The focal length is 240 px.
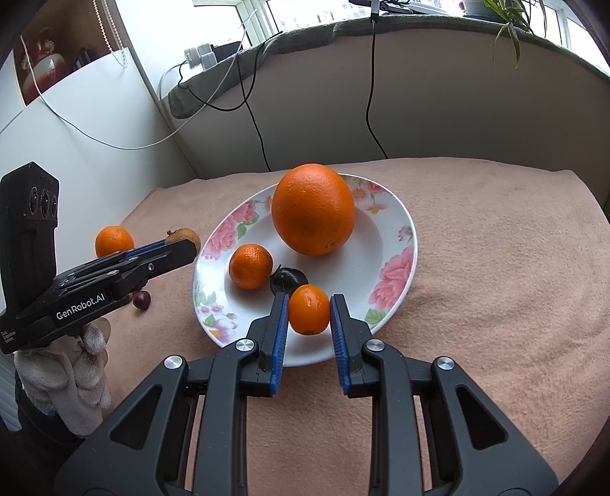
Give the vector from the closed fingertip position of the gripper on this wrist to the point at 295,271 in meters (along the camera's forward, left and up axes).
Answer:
(0.034, 0.009, 0.016)

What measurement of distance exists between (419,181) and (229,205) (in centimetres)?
23.7

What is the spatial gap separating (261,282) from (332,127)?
12.72 inches

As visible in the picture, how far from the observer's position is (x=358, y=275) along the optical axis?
0.17m

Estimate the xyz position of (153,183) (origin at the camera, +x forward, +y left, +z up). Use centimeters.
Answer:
(48.1, 37.8, 14.3)

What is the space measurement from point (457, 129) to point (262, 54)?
35.9 cm

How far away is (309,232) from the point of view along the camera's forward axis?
16.0 cm

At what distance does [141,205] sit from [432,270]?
0.56m

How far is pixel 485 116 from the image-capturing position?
0.27m

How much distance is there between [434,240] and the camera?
0.569ft

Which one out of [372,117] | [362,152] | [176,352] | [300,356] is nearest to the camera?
[300,356]

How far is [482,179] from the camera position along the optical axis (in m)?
0.20

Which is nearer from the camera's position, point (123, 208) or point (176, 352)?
point (176, 352)

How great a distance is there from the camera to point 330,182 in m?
0.16

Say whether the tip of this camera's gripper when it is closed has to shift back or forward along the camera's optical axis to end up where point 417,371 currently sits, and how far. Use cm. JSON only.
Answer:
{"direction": "back", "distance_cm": 6.4}

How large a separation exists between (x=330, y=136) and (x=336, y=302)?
36.3 centimetres

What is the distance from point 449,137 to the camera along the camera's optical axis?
12.69 inches

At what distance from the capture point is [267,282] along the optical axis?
19.0cm

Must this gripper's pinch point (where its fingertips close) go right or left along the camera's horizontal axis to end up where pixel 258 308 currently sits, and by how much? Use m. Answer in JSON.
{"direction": "left", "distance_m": 0.038}

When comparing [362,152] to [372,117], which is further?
[362,152]

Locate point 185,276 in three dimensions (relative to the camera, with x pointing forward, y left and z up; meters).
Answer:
(0.236, 0.135, -0.040)

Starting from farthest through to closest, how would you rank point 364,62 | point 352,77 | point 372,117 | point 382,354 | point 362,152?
point 362,152, point 372,117, point 352,77, point 364,62, point 382,354

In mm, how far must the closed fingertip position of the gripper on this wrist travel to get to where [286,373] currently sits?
53

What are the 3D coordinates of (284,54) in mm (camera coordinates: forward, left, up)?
(303, 36, 315)

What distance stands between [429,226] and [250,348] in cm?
17.4

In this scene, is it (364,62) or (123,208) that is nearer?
(364,62)

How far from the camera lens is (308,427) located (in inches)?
4.24
